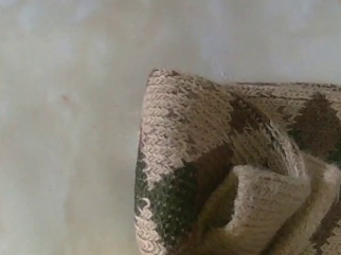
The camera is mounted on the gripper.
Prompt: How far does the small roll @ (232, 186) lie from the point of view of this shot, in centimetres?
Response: Its depth is about 8.8 centimetres.

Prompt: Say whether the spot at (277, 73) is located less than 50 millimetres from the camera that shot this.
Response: Nope.

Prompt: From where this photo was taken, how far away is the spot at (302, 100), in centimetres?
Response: Roughly 10.5 centimetres.

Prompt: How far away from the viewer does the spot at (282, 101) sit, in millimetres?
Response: 105 millimetres from the camera.

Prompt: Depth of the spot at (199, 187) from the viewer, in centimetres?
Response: It's about 8.6 centimetres away.

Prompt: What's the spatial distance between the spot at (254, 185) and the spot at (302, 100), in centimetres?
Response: Looks like 3.2 centimetres.

